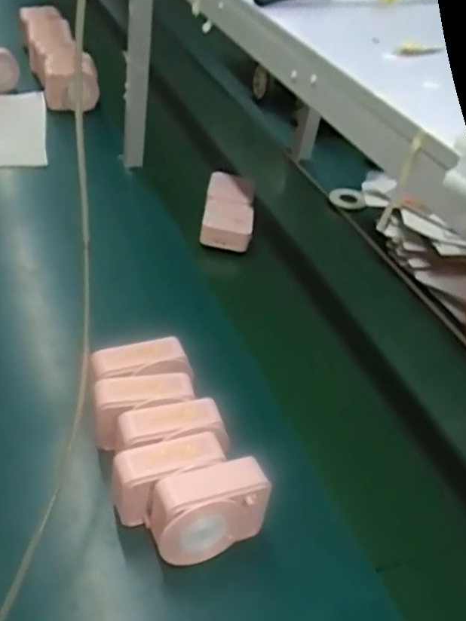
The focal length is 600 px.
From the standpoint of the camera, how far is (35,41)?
1461 millimetres

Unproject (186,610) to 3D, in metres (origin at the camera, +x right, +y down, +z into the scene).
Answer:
(-0.052, 0.334, 0.647)

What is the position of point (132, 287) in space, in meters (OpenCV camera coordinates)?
(-0.205, -0.046, 1.216)

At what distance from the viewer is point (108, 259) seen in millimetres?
1265

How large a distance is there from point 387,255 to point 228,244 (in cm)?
32.3

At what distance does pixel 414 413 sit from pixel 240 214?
51.3 cm

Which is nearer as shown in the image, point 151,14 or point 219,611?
point 219,611

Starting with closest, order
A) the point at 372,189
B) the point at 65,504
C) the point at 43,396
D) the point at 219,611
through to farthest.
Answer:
the point at 219,611
the point at 65,504
the point at 43,396
the point at 372,189

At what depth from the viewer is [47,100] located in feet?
4.709

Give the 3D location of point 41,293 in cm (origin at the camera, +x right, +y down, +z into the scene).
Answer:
(-31.9, -2.8, 99.3)

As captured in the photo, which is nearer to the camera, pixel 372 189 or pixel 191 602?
pixel 191 602

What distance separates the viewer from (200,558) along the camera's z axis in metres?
0.658

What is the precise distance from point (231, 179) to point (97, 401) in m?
0.710

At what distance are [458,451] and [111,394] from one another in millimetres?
710

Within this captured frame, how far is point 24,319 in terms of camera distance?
94.8cm

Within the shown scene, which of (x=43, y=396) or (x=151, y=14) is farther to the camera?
(x=151, y=14)

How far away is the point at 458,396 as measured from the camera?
1143 mm

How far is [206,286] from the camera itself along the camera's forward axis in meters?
1.190

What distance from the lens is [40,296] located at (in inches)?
38.87

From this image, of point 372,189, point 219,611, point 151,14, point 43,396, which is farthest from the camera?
point 372,189

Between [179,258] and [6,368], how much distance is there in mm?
462

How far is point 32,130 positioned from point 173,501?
1.036 meters

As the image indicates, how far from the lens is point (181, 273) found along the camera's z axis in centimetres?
120.4
